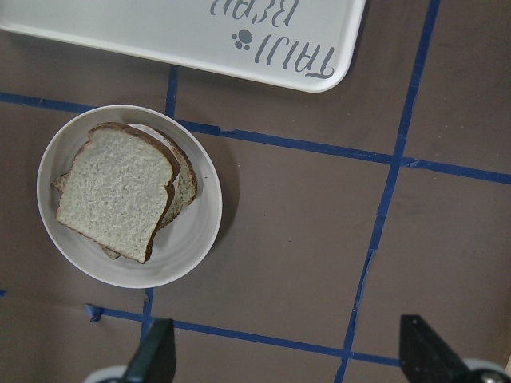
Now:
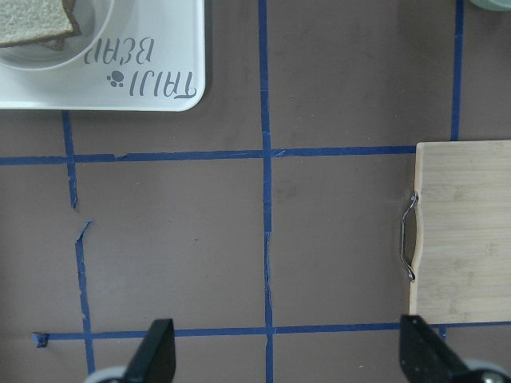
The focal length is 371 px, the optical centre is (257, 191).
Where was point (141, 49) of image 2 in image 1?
[281, 9]
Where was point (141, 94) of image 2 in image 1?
[268, 63]
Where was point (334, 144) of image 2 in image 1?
[477, 166]
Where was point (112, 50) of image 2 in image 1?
[247, 4]
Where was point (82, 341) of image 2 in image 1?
[139, 323]
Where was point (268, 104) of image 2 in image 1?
[414, 104]
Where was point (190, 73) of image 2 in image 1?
[332, 48]
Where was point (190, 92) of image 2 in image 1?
[326, 72]
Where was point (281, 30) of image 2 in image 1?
[453, 18]
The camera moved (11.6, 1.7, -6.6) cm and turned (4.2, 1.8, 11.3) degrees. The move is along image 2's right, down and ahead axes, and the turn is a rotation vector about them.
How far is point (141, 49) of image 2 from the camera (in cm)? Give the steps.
Same point in image 1: (281, 9)
Lens distortion: small
Without the rotation = (281, 9) rotated by (-4.2, -1.8, -11.3) degrees = (236, 41)
Disparity in x = 236 - 141 = 95 px
Pixels from centre = 236 - 257 = -21 px
Depth = (focal length × move right - pixels from centre × move ahead) / disparity = (371 × 11.6 - (-21) × (-6.6)) / 95 = (4303.6 - 138.6) / 95 = 4165 / 95 = 43.8 cm
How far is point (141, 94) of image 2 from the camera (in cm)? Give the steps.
Same point in image 1: (268, 63)
Lens distortion: small
Without the rotation = (268, 63) rotated by (-4.2, -1.8, -11.3) degrees = (234, 94)
Disparity in x = 234 - 141 = 93 px
Pixels from centre = 234 - 257 = -23 px
Depth = (focal length × move right - pixels from centre × move ahead) / disparity = (371 × 11.6 - (-23) × (-6.6)) / 93 = (4303.6 - 151.8) / 93 = 4151.8 / 93 = 44.6 cm
